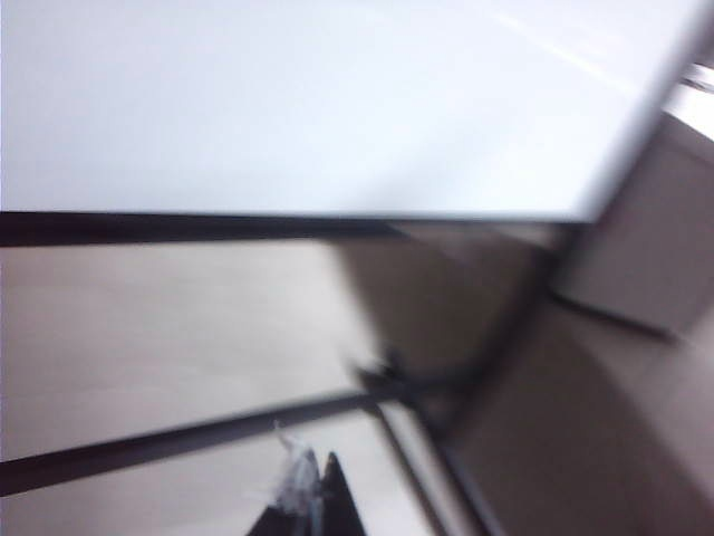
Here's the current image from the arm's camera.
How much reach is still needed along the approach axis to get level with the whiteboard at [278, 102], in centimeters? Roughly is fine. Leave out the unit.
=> 36
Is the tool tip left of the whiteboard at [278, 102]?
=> No.
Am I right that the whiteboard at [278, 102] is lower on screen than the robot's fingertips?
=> No.
